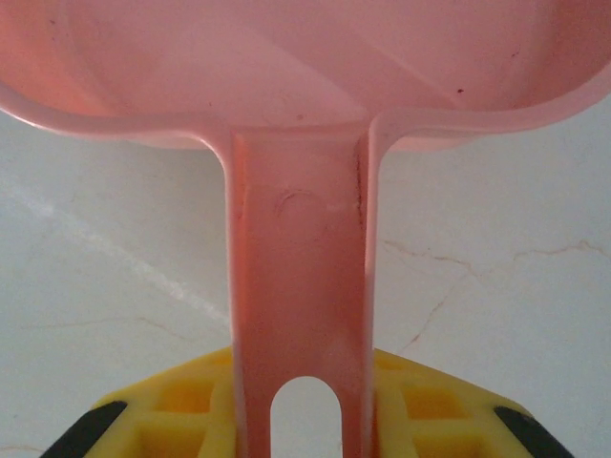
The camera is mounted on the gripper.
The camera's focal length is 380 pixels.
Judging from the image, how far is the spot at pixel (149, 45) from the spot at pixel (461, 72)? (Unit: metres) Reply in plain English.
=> A straight line from the spot at pixel (149, 45) to the spot at pixel (461, 72) would be 0.087 metres long.
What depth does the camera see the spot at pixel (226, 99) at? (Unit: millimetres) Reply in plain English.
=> Measured from the camera, the spot at pixel (226, 99) is 104 millimetres away.
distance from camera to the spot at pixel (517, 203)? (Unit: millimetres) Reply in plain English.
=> The distance from the camera to the spot at pixel (517, 203) is 138 millimetres.
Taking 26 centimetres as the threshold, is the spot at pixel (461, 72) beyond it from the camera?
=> Nope.
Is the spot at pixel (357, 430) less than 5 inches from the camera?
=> Yep.
